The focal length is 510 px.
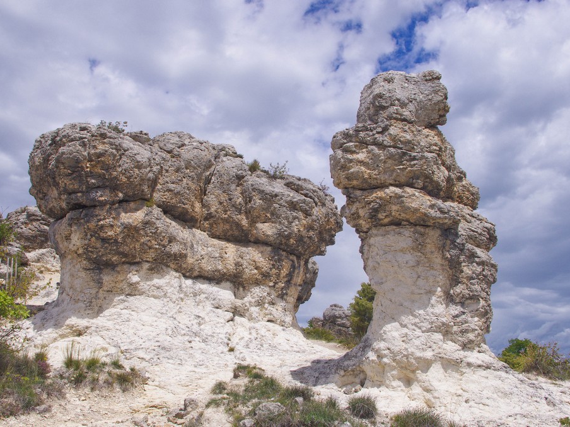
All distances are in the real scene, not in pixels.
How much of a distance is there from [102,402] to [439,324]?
21.2 ft

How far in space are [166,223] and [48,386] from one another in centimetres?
536

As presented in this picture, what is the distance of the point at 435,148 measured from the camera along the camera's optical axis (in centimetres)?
1067

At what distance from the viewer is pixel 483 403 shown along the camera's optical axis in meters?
8.54

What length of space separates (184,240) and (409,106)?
6.93m

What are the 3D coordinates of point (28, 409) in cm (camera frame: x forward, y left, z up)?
(865, 439, -334)

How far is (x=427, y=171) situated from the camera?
10.2 m

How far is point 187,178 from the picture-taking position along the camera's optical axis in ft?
47.6

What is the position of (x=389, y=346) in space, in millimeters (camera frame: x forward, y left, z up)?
(9365, -1887, -2403)

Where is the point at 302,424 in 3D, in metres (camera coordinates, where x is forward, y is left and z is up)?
(8.08, -0.28, -3.32)

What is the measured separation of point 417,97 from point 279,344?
7.25 m

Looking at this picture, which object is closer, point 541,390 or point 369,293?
point 541,390

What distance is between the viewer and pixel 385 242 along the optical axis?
10.2 m

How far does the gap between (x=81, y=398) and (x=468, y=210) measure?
861 cm

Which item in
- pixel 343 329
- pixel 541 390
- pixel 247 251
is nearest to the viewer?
pixel 541 390

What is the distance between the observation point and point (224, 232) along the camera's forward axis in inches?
601

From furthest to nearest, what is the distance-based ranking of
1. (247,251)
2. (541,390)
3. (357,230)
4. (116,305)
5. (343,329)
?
(343,329) → (247,251) → (116,305) → (357,230) → (541,390)

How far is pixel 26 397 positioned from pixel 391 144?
8146 mm

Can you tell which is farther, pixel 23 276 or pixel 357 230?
pixel 23 276

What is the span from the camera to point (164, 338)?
12303 mm

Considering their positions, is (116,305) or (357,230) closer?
(357,230)

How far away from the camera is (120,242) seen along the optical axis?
1287 cm

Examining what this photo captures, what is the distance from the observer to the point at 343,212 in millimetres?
10744
